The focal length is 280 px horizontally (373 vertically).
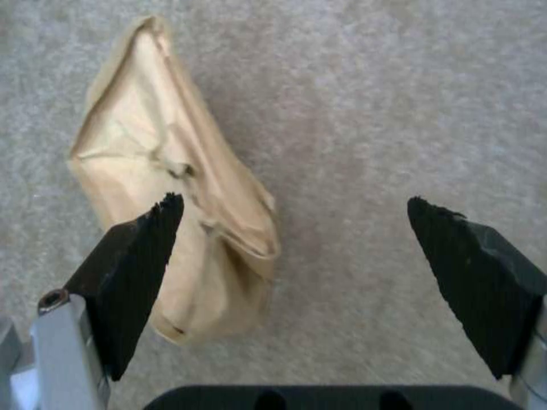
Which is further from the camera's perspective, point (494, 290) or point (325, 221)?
point (325, 221)

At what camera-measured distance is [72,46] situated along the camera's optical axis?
220 mm

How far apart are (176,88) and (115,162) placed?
0.051 meters

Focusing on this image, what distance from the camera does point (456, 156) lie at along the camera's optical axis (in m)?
0.207

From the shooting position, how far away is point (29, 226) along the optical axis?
0.202 metres

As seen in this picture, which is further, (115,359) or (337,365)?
(337,365)

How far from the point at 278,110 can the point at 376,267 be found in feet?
0.368

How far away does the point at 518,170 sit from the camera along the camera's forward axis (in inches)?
8.07

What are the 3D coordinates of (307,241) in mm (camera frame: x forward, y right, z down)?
(195, 23, 19)

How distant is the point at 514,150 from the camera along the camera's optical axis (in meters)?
0.208

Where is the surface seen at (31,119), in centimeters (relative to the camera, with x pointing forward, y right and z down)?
(21.2, -18.8, -5.0)

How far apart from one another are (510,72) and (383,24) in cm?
10.4

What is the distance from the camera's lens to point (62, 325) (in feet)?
0.212

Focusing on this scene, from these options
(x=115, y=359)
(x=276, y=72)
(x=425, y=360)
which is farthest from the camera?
(x=276, y=72)

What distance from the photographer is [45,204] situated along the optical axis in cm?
20.3

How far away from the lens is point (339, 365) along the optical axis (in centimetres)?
18.2

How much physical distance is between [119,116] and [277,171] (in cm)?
10.5

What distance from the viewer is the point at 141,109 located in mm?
159

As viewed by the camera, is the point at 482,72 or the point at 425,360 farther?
the point at 482,72

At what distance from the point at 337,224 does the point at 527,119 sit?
0.529 feet

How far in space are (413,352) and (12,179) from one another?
0.302 metres

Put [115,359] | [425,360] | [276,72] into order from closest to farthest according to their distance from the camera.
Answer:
[115,359], [425,360], [276,72]

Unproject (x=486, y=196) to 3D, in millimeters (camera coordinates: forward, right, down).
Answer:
(201, 154, -6)
